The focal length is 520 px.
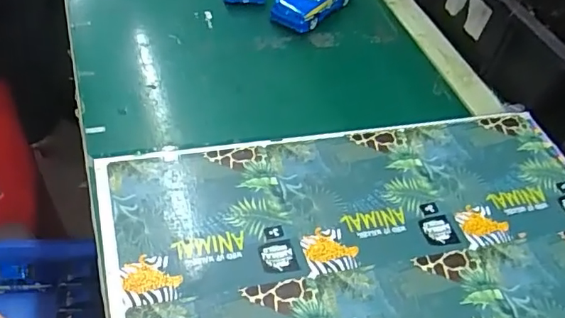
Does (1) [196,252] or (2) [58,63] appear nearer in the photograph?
(1) [196,252]

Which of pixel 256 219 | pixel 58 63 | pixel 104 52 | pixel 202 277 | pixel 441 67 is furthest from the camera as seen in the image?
pixel 58 63

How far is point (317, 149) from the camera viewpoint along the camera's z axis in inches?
19.69

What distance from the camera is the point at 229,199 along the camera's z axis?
0.441m

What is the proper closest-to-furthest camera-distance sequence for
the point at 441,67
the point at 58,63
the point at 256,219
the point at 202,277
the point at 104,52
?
the point at 202,277 → the point at 256,219 → the point at 104,52 → the point at 441,67 → the point at 58,63

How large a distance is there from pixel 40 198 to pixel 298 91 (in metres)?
0.822

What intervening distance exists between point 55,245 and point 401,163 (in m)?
0.748

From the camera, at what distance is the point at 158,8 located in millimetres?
620

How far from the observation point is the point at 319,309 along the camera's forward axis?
1.269 ft

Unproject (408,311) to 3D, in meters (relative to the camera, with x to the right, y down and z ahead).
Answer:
(0.095, 0.117, 0.399)

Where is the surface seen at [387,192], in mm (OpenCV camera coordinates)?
(94, 30, 477)

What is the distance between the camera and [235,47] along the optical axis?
59.5 centimetres

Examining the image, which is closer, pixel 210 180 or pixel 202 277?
pixel 202 277

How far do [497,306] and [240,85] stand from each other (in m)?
0.316

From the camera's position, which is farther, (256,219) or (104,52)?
(104,52)

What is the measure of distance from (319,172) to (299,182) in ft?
0.079

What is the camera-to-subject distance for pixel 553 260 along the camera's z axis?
1.506 ft

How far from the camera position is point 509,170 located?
523 mm

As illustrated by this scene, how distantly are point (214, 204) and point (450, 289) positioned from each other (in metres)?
0.203

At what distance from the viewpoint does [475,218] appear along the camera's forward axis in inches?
18.67

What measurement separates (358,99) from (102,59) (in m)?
0.275

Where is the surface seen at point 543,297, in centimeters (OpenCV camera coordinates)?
(20.8, 11.2, 43.1)

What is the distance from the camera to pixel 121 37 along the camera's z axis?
572 mm
